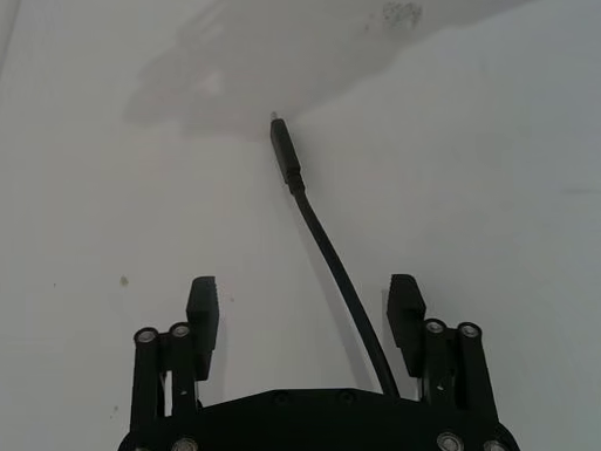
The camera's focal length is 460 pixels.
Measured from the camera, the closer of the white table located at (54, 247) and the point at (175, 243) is the point at (175, 243).
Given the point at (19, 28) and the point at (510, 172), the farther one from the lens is the point at (19, 28).
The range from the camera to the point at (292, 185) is 20.8 centimeters.
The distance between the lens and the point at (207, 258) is 22.5 centimeters.
